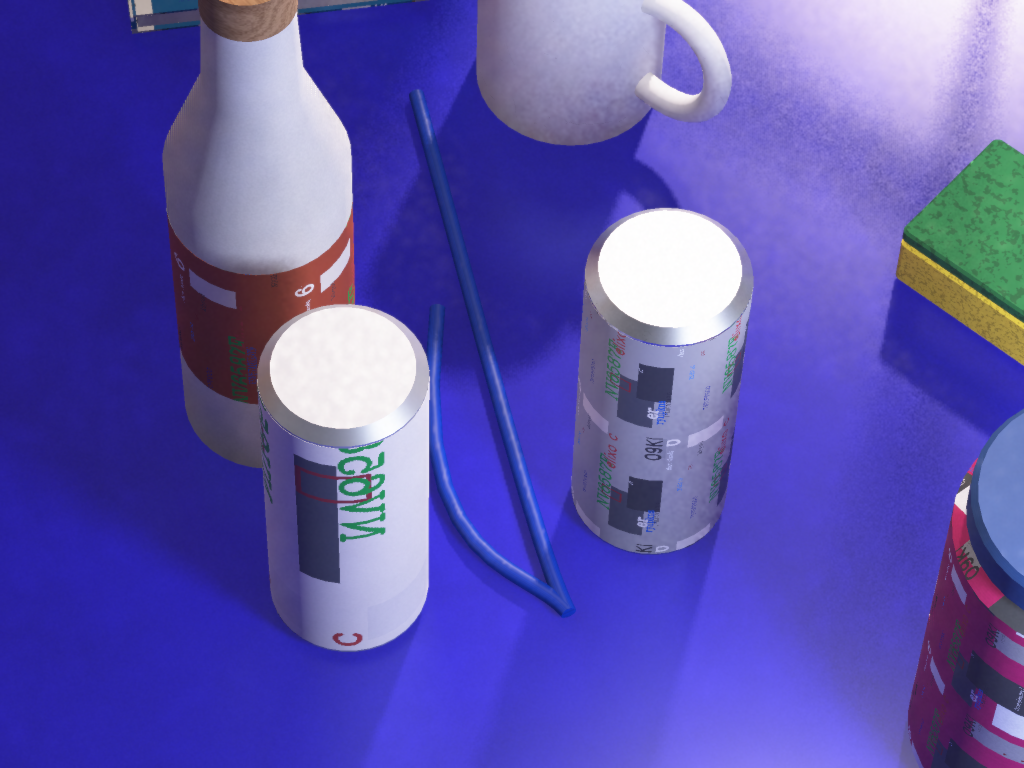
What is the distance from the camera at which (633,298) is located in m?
1.17

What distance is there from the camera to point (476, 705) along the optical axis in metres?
1.24

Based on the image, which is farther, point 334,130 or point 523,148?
point 523,148

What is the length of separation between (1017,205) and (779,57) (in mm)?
122

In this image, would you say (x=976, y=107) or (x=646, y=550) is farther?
(x=976, y=107)

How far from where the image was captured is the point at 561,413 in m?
1.30

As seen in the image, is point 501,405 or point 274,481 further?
point 501,405

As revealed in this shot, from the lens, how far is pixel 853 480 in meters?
1.29

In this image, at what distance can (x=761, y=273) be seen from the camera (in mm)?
1339

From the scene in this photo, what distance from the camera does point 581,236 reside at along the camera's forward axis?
4.416ft

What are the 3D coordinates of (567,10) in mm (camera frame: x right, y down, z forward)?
(19, -130, 1305)

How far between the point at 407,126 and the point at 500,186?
43 millimetres

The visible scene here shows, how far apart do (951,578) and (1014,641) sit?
0.03m

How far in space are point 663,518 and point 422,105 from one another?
0.21 metres

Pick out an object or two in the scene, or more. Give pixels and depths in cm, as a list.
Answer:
- bottle [251, 212]: 116.9 cm

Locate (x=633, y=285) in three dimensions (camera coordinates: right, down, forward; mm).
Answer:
(38, -31, 1170)

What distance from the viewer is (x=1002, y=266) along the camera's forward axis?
1.31 meters

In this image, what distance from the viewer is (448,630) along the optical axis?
4.115 ft
